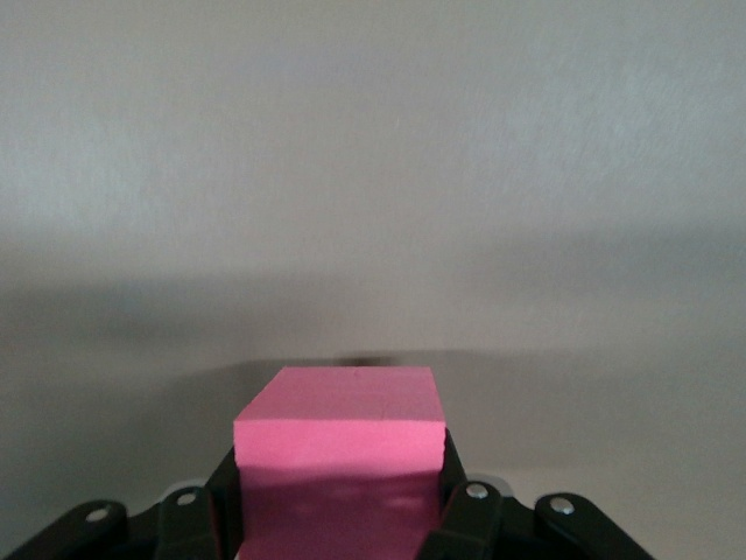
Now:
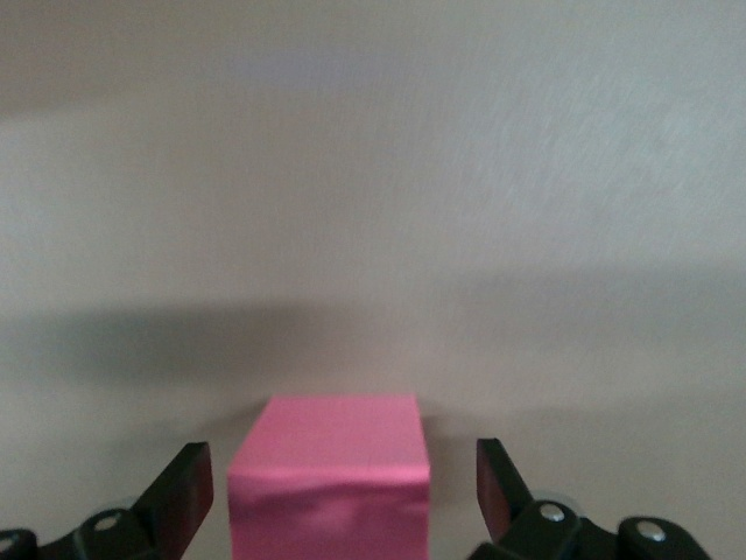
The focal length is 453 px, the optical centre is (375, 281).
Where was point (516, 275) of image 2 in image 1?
[480, 351]
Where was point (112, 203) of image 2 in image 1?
[139, 295]
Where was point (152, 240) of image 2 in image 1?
[174, 326]
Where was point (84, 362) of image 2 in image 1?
[122, 425]
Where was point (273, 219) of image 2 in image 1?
[275, 308]
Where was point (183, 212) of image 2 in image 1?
[199, 303]
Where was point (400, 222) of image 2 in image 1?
[382, 309]
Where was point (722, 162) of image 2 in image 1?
[652, 256]
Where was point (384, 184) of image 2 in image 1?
[368, 278]
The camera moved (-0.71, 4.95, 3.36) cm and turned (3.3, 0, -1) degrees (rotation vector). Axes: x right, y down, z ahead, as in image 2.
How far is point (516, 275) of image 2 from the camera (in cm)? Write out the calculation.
Same point in image 1: (480, 351)
Lens distortion: small
Corrected for the turn = (480, 351) rotated by (-3.3, 0, 1) degrees = (480, 380)
Parallax in y = 380 - 275 = 105 px
Pixels from centre = 380 - 281 = 99 px
Depth = (focal length · move down - pixels from centre · move ahead) / parallax = (453 · 4.95 - 99 · 3.36) / 105 = (2242.35 - 332.64) / 105 = 1909.71 / 105 = 18.2 cm
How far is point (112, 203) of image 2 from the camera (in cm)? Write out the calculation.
Same point in image 1: (139, 295)
Lens distortion: small
Corrected for the turn = (139, 295) rotated by (-3.3, 0, 1) degrees = (138, 317)
Parallax in y = 317 - 203 = 114 px
Pixels from centre = 317 - 281 = 36 px
Depth = (focal length · move down - pixels from centre · move ahead) / parallax = (453 · 4.95 - 36 · 3.36) / 114 = (2242.35 - 120.96) / 114 = 2121.39 / 114 = 18.6 cm
